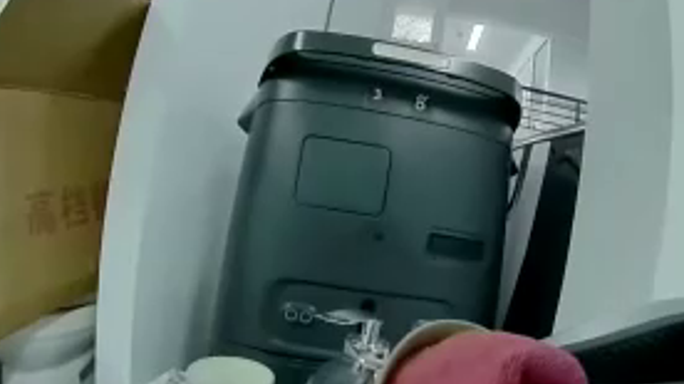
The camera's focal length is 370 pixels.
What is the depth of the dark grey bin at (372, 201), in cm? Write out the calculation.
Actual size: about 51.5 cm
Edges: (235, 205), (502, 240)
Size in the image = sqrt((502 - 235)^2 + (240 - 205)^2) = 269 px
Depth = focal length * actual size / size in the image = 370 * 51.5 / 269 = 70.8 cm
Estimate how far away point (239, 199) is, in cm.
68.9
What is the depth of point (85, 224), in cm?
72.9
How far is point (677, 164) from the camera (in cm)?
36.0
